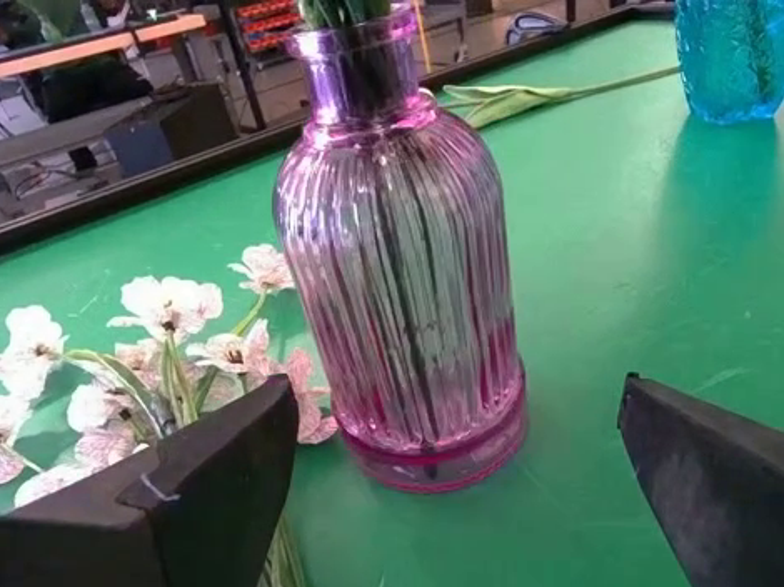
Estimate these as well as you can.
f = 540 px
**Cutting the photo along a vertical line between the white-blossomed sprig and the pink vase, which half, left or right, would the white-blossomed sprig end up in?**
left

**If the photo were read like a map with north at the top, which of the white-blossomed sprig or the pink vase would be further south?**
the white-blossomed sprig

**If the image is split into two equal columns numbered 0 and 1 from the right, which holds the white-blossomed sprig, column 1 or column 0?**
column 1

